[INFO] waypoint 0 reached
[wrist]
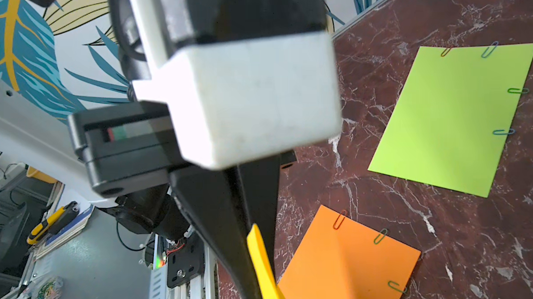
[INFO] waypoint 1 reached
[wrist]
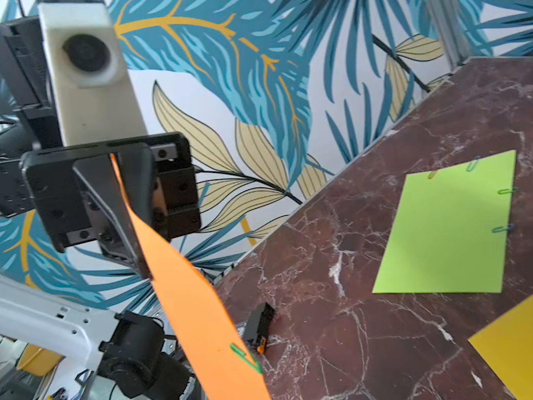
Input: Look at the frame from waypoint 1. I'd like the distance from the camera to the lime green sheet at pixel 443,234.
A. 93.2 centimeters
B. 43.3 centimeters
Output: B. 43.3 centimeters
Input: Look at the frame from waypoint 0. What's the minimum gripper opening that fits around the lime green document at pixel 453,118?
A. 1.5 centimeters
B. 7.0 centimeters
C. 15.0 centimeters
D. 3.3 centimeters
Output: C. 15.0 centimeters
